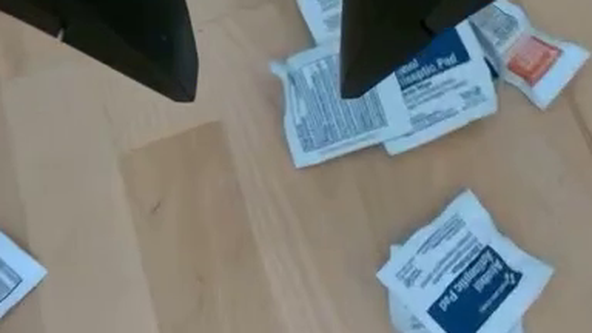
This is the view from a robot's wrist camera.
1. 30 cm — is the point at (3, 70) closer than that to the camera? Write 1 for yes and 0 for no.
1
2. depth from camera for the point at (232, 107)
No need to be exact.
22 cm, roughly.
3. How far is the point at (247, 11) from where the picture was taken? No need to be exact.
Estimated at 23 cm.
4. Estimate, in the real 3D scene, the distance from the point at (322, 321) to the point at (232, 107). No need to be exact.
About 10 cm apart.
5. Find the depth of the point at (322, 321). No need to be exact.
20 cm from the camera.
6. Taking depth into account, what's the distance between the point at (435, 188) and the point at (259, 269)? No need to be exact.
That's roughly 8 cm.
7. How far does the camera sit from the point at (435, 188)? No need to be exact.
About 20 cm from the camera.
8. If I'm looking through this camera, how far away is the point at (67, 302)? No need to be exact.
Approximately 22 cm.
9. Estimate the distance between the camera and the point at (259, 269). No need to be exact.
It's about 20 cm away.
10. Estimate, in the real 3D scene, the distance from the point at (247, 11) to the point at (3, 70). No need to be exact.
My estimate is 12 cm.
